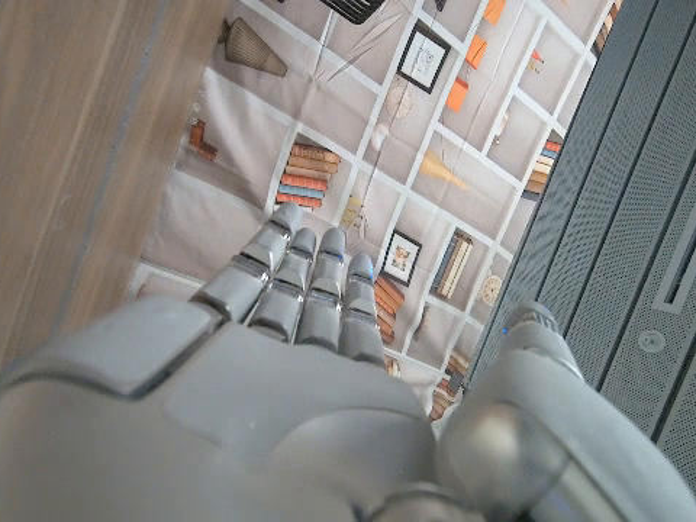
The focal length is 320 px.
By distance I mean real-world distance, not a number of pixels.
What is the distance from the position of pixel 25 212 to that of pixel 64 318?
7.28 inches

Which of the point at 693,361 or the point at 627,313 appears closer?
the point at 693,361

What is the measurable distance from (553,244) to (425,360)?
110.9 centimetres

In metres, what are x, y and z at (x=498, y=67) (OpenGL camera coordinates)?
(0.363, 0.432, -0.802)

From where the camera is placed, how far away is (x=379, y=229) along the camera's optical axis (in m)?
0.792

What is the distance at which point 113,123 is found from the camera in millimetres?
350

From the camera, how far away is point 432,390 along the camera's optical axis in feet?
3.095

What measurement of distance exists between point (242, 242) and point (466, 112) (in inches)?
23.75

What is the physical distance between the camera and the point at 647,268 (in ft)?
4.001

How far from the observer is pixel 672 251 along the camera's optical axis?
1.171 meters

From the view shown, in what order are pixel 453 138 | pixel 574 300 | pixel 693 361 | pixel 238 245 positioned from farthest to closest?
1. pixel 574 300
2. pixel 693 361
3. pixel 453 138
4. pixel 238 245

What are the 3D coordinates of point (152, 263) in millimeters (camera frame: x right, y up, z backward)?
(-396, -5, -649)

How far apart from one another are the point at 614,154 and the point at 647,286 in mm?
622

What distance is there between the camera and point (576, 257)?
1.489m

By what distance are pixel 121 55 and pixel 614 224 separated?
1.726m

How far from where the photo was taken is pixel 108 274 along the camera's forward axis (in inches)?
18.98

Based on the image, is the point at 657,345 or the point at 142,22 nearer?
the point at 142,22

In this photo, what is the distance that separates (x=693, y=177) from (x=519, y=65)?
0.931 meters

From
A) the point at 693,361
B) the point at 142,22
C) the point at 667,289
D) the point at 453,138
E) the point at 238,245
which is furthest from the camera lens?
the point at 667,289

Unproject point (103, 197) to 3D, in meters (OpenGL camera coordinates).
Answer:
(-0.292, 0.069, -0.384)

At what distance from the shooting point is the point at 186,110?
587mm

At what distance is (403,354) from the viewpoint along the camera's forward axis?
88.9cm

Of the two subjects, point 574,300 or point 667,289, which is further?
point 574,300
